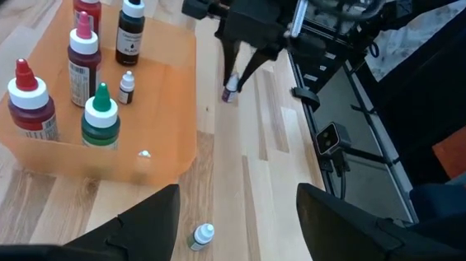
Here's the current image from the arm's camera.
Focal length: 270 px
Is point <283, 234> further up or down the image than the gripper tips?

In the image, point <283, 234> appears further down.

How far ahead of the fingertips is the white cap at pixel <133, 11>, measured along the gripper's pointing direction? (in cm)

The white cap at pixel <133, 11> is 29.9 centimeters ahead.

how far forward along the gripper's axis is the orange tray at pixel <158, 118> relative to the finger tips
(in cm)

Around 28.0 centimeters forward.

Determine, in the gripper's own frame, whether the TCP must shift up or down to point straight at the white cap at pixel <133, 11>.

For pointing at the white cap at pixel <133, 11>, the required vertical shift in the gripper's own frame is up.

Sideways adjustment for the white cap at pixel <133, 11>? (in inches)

4.8 inches left, more or less.

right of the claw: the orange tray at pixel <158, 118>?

No

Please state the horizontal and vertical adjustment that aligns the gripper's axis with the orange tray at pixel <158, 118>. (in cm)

The sideways and vertical offset from the gripper's axis to the orange tray at pixel <158, 118> is 9.4 centimeters left and 3.1 centimeters down.

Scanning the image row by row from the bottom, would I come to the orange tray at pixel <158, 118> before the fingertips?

No.

